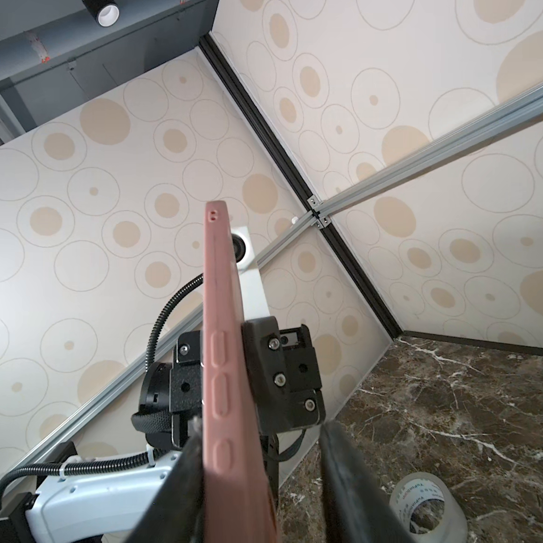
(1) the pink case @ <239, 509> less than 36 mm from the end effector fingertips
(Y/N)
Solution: Y
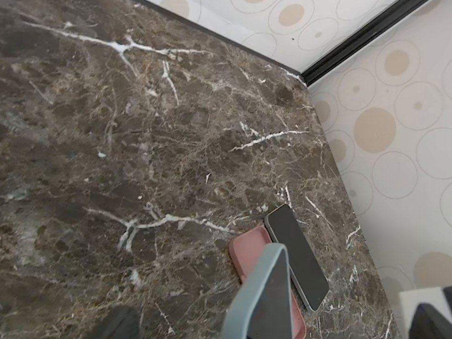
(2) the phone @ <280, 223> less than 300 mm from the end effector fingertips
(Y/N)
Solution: N
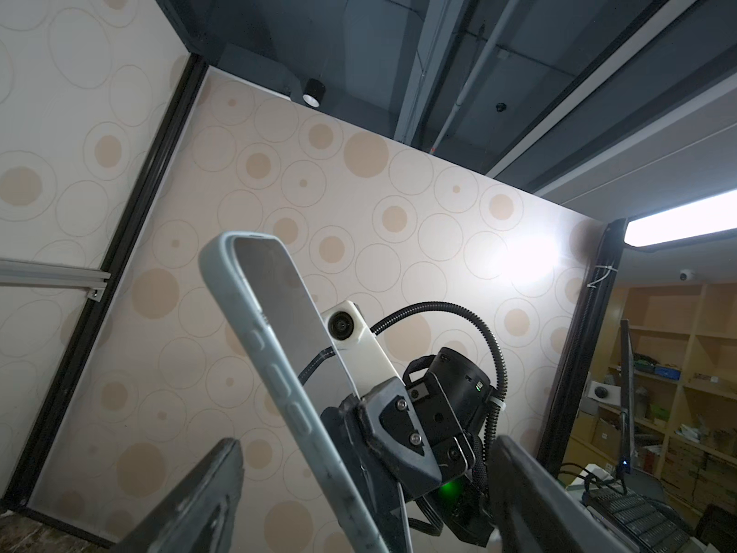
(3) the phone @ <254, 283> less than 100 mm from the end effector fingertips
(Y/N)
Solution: Y
